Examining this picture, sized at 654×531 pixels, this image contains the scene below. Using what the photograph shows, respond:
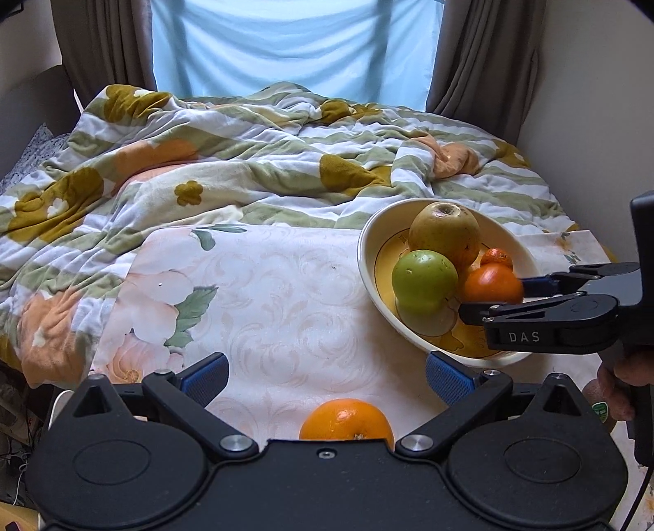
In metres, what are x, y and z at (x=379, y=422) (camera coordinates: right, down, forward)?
(0.030, 0.088, 0.155)

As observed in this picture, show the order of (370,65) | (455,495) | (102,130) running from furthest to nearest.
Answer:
1. (370,65)
2. (102,130)
3. (455,495)

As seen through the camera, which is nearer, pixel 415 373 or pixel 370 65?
pixel 415 373

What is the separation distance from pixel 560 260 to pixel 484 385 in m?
0.351

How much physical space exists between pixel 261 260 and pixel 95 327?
360mm

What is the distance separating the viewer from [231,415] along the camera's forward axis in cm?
18.5

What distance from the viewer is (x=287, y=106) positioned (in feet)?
3.025

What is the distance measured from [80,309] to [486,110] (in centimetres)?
154.7

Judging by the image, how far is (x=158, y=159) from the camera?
25.75 inches

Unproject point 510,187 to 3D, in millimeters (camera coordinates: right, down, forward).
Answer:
(523, -233, 745)

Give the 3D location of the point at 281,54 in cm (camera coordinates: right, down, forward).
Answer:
(-19.5, -91.8, 109.1)

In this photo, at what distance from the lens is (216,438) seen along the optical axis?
2.33 inches

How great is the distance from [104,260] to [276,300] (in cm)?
47.2

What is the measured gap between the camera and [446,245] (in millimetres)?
241

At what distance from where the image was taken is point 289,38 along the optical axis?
103.7 cm

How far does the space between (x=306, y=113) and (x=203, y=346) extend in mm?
880

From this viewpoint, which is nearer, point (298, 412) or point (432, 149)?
point (298, 412)

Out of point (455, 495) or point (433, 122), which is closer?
point (455, 495)

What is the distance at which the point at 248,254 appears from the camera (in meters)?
0.286

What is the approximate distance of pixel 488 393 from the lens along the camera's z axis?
7.7 centimetres

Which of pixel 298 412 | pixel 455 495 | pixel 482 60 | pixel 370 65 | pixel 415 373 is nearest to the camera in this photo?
pixel 455 495

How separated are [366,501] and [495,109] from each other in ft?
4.872

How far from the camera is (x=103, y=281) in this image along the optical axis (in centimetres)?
46.1
